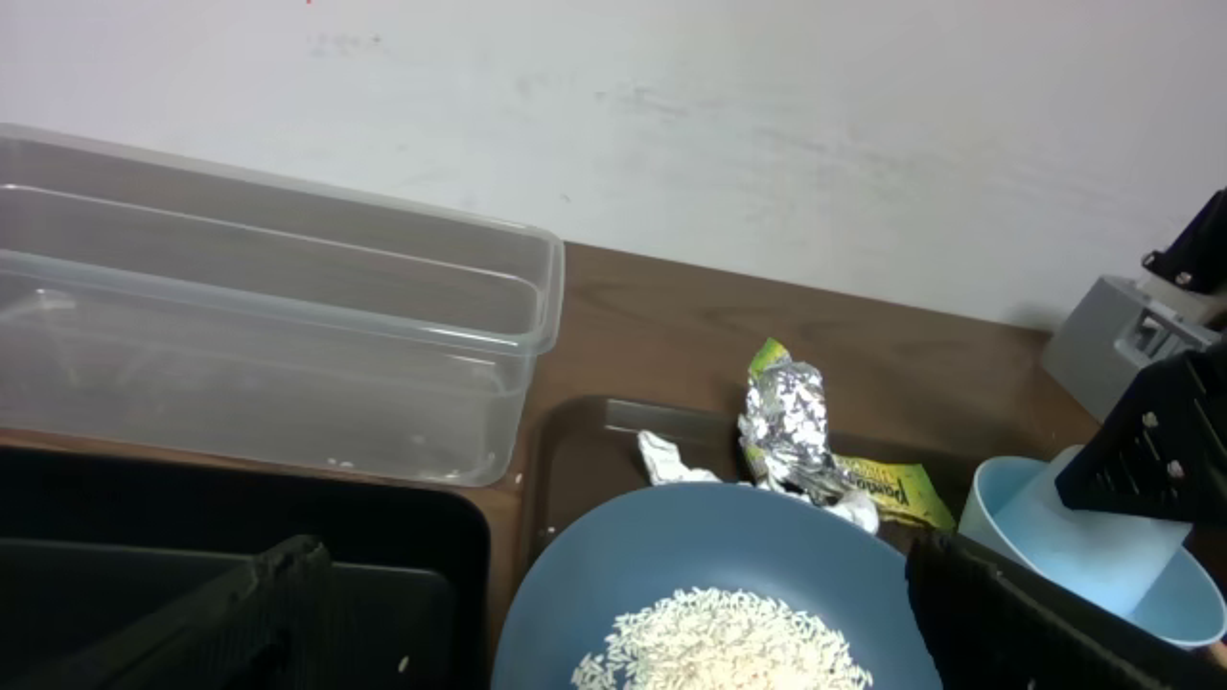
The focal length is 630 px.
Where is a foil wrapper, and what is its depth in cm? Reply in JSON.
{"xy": [787, 443], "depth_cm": 36.1}
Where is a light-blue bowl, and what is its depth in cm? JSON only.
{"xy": [1178, 614], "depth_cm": 30.5}
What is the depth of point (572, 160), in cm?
57.5
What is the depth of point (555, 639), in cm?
23.9
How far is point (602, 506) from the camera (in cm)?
26.6
